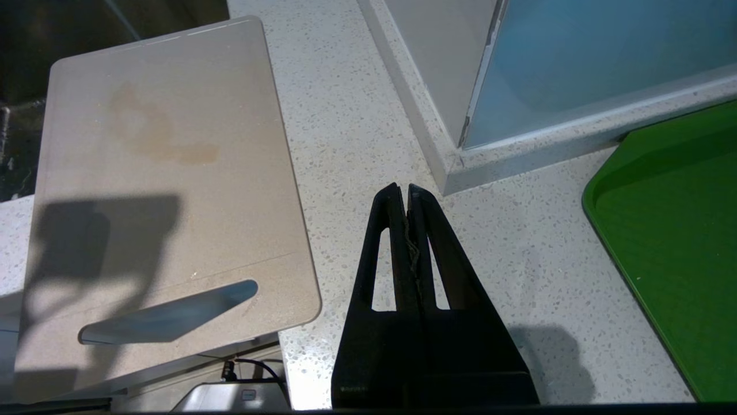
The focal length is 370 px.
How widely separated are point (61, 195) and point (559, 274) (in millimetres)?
507

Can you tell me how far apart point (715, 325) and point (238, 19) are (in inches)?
23.84

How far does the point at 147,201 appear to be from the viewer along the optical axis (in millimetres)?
385

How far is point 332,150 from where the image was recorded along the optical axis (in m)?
0.401

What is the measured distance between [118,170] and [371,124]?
0.280m

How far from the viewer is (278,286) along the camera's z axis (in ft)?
1.123

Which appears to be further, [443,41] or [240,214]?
[240,214]

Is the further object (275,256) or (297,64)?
(297,64)

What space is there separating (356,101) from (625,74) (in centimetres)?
25.7

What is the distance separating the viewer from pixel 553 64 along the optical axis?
26.4 centimetres

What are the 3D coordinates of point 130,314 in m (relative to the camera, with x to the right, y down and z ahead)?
(-0.216, 0.098, 0.338)

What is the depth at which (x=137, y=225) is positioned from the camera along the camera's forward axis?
374 millimetres

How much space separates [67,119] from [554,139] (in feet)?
1.751

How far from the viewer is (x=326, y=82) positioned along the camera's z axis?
440mm

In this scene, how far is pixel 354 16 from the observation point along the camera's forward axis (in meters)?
0.486

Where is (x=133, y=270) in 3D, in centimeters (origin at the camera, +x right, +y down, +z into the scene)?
(-22.5, 6.1, 35.5)

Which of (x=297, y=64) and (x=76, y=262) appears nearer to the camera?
(x=76, y=262)

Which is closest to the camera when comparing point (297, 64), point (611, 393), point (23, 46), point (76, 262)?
point (611, 393)

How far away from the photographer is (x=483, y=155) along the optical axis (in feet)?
1.098

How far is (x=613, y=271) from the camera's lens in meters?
0.332

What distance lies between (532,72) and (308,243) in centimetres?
23.7

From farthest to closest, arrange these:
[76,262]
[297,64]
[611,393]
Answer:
[297,64] → [76,262] → [611,393]

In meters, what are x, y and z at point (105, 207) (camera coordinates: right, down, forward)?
(-0.272, 0.001, 0.384)
